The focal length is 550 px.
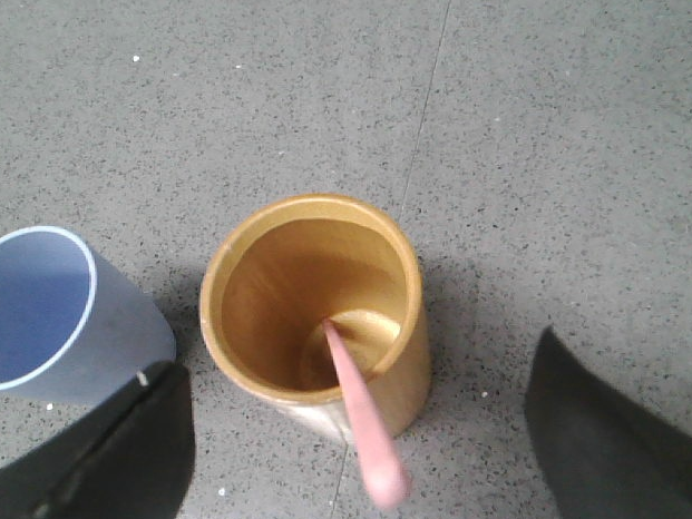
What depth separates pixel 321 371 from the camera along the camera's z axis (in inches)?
12.23

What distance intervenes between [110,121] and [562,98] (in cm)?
33.8

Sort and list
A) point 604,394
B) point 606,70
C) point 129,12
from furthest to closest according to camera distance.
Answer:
point 129,12 > point 606,70 > point 604,394

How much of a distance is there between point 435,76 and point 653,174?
0.16 metres

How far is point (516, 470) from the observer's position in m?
0.28

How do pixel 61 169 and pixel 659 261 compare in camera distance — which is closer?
pixel 659 261

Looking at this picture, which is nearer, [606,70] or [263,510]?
[263,510]

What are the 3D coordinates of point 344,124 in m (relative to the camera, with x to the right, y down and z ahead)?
(-0.001, -0.097, 0.393)

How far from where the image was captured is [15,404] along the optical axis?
0.35 meters

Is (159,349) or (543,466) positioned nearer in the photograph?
(543,466)

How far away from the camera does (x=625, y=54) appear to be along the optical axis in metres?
0.37

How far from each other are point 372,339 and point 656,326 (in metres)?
0.15

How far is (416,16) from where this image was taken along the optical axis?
0.42 m

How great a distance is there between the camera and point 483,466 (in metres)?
0.28

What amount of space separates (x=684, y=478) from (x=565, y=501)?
35 millimetres

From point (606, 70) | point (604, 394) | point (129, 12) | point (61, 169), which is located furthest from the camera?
point (129, 12)

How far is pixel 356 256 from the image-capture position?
248 mm

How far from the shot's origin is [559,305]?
31.1cm

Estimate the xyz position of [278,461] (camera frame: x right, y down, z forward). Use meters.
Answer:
(-0.037, 0.110, 0.304)

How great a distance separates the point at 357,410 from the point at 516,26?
14.10 inches

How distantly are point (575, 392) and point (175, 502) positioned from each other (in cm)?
7.8

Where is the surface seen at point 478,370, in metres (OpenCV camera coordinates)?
(0.073, 0.061, 0.304)

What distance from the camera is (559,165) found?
34.8 centimetres
